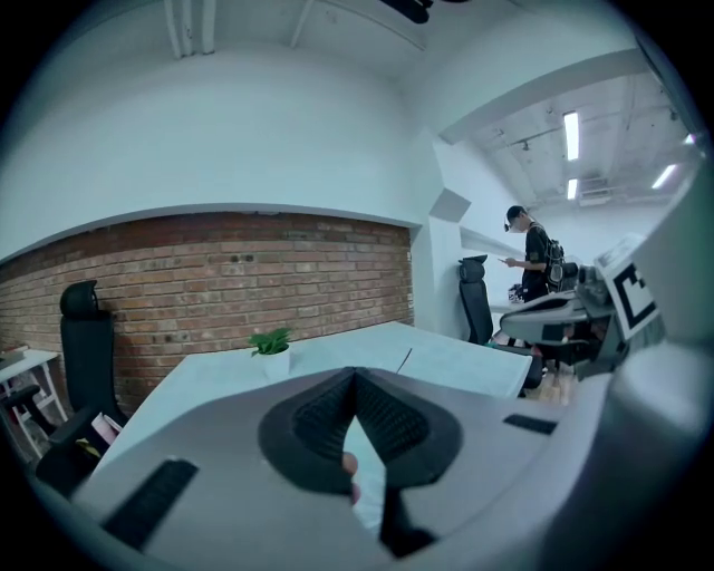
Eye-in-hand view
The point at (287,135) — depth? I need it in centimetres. 66.3 centimeters
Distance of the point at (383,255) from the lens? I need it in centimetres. 110.8 centimeters
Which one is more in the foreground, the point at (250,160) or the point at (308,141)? the point at (250,160)
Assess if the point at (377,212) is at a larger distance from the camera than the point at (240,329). yes
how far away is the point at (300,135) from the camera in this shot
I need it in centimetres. 69.6 centimeters
